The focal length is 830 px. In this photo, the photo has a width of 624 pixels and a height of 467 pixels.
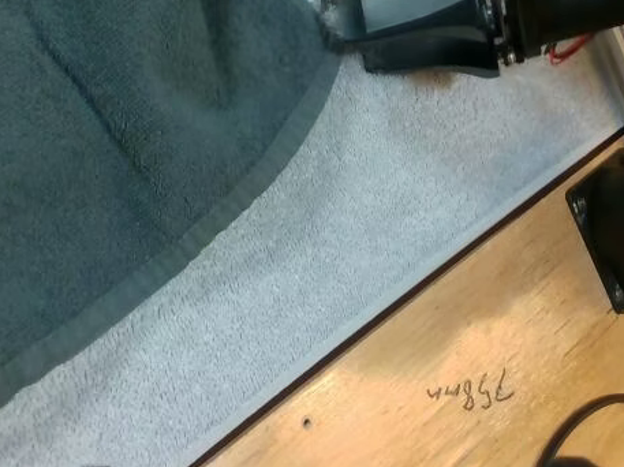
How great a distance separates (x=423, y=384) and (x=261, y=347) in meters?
0.10

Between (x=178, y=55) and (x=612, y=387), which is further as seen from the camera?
(x=612, y=387)

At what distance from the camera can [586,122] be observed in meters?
0.56

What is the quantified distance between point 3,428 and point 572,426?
0.35 m

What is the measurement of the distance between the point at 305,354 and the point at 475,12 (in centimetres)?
18.1

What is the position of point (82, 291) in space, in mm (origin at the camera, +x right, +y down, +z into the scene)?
(-97, 25, 350)

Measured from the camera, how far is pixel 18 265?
336mm

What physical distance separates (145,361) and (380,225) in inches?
5.93

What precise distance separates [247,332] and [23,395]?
0.350ft

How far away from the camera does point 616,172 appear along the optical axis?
0.56 m

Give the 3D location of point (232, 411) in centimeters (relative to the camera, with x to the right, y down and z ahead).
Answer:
(-3.7, 8.3, 38.5)

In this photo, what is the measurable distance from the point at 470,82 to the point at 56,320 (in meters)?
0.28

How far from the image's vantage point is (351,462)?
42.0 cm

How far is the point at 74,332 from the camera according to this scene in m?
0.35

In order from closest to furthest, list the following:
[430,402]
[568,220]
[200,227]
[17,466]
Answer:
[17,466] → [200,227] → [430,402] → [568,220]

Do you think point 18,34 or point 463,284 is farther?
point 463,284

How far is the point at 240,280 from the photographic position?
0.39 m

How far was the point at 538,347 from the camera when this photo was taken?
509 mm

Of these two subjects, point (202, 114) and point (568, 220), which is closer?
point (202, 114)

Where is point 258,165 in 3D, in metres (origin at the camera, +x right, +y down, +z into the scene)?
(-0.026, -0.033, 0.407)

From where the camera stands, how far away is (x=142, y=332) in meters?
0.36

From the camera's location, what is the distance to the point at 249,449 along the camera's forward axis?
0.39 meters

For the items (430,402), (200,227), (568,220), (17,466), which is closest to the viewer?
(17,466)
